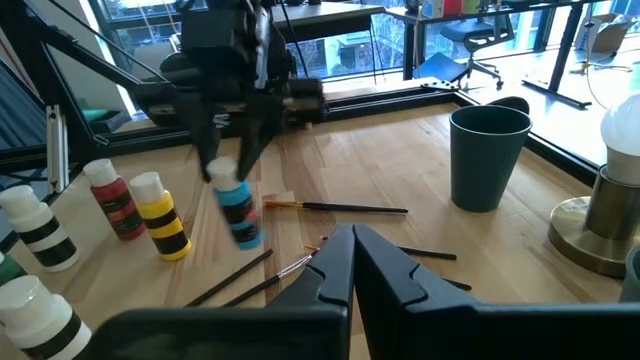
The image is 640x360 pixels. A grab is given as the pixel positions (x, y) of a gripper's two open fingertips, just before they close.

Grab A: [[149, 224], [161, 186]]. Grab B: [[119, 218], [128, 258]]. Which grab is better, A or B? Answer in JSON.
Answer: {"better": "A", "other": "misses"}

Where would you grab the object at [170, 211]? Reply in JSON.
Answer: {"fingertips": [[128, 215], [182, 194]]}

